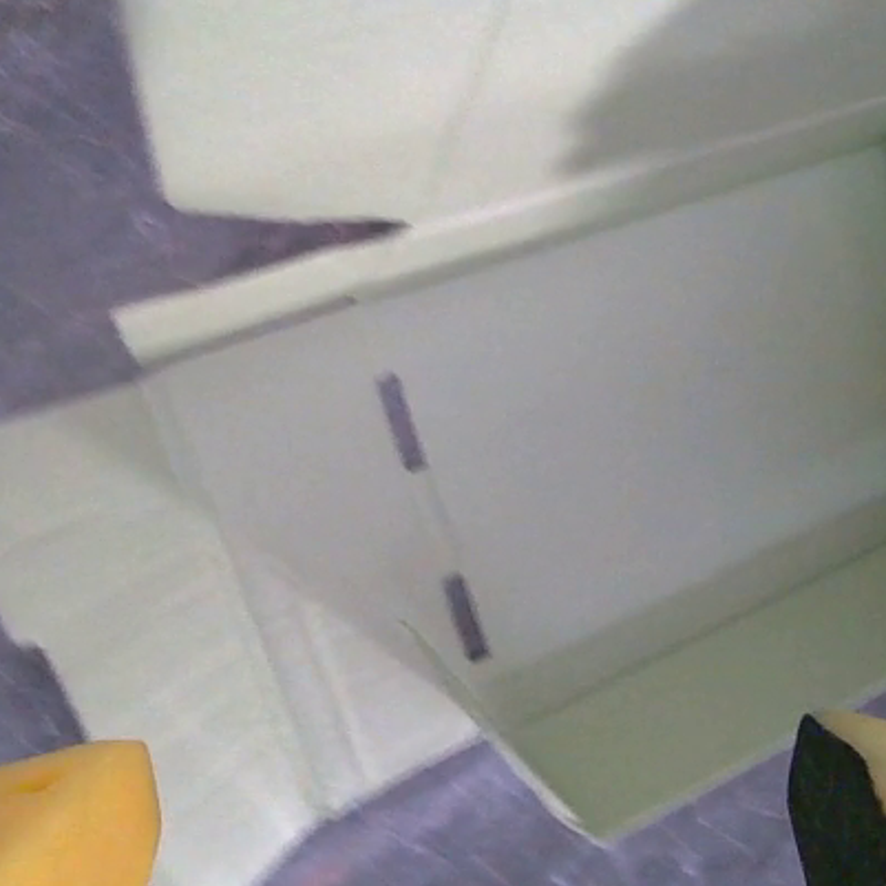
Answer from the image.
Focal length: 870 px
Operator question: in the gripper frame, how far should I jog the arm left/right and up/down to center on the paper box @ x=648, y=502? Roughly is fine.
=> Right by 41 mm, down by 31 mm
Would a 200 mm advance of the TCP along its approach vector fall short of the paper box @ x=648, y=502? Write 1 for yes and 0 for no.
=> 0
